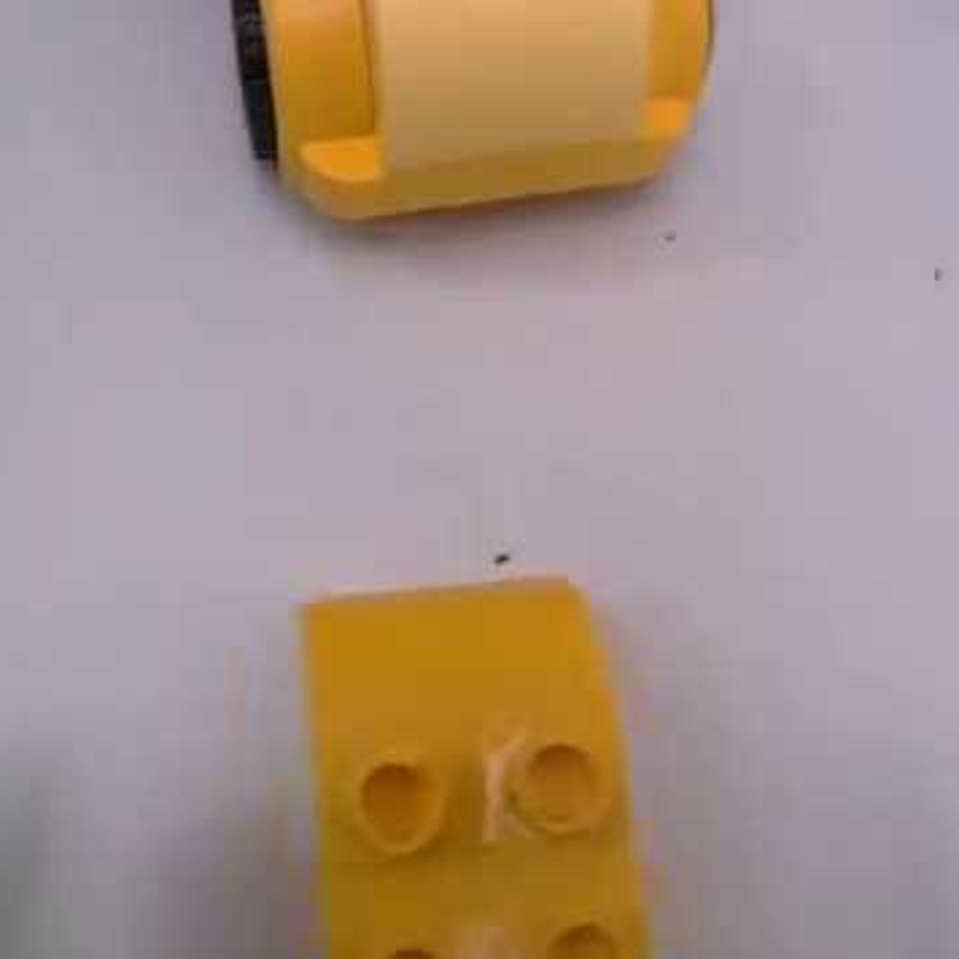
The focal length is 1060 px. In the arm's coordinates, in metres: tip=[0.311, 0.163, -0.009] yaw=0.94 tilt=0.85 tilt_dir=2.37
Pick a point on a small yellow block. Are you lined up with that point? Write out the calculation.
Small yellow block: pixel (475, 685)
Where the gripper would land if lowered vertically: (463, 789)
Offset right in the image ≈ 0.002 m
Offset up in the image ≈ 0.010 m
Image right, in the arm's axes = (cos(yaw), sin(yaw)) = (cos(0.94), sin(0.94)) = (0.590, 0.808)
Image up, in the arm's axes = (-sin(yaw), cos(yaw)) = (-0.808, 0.590)
Move = offset right · image right + offset up · image up = 0.002 · (0.590, 0.808) + 0.010 · (-0.808, 0.590) = (-0.007, 0.008) m
Target = tip + move = (0.311, 0.163) + (-0.007, 0.008) = (0.304, 0.171) m
Length of the move = √((-0.007)² + 0.008²) = 0.011 m
Lined up (within 0.02 m)? 0.011 < 0.02, so yes
